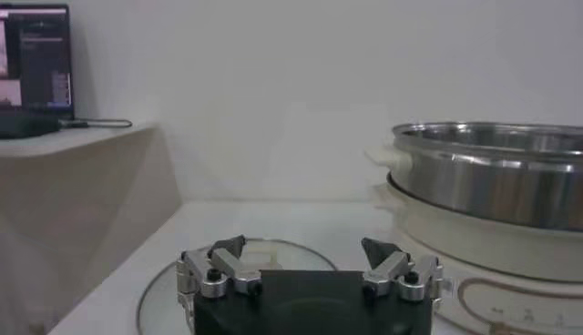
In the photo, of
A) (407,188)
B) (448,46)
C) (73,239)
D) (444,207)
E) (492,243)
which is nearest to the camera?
(492,243)

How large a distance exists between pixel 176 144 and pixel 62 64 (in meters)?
0.312

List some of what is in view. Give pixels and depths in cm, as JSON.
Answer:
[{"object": "steamer", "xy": [492, 172], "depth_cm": 29.3}, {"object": "cover", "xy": [301, 259], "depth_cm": 50.2}]

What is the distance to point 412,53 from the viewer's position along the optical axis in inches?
25.91

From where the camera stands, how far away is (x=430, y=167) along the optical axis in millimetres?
343

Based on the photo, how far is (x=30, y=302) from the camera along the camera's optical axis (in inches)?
35.69

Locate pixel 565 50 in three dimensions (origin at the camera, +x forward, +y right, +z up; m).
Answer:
(0.622, 0.569, 0.247)

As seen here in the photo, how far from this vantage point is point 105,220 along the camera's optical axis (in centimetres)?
82.1

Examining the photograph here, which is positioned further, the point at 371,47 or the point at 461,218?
the point at 371,47

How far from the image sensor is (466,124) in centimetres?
49.6

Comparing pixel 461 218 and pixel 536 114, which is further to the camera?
pixel 536 114

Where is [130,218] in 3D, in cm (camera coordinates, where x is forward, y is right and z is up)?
(81.4, -44.4, -13.7)

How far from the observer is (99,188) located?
0.799 meters

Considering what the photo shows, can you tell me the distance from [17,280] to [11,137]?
686 millimetres

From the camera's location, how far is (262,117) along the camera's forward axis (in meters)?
0.722

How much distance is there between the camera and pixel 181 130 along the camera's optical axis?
74.6cm

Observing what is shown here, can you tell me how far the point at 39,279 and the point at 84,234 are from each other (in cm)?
22.4

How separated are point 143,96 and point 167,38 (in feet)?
0.491
